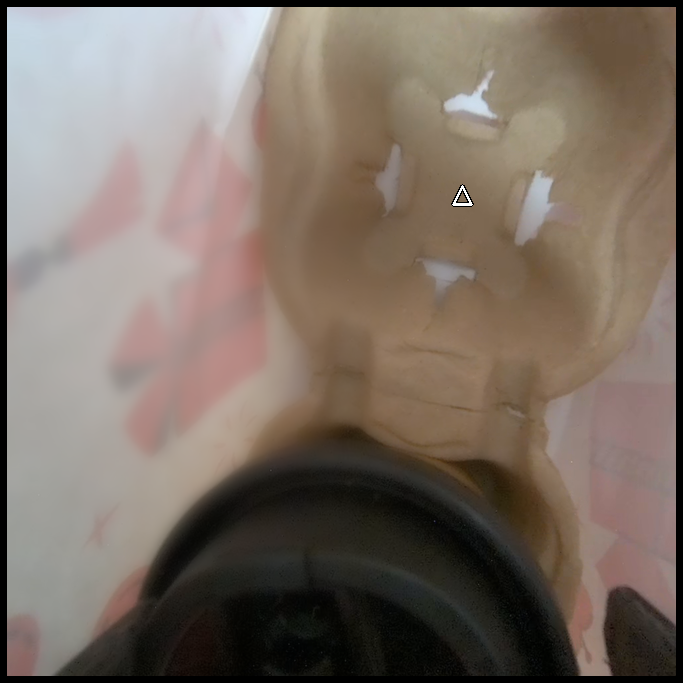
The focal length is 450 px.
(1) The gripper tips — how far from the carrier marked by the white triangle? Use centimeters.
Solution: 10.8
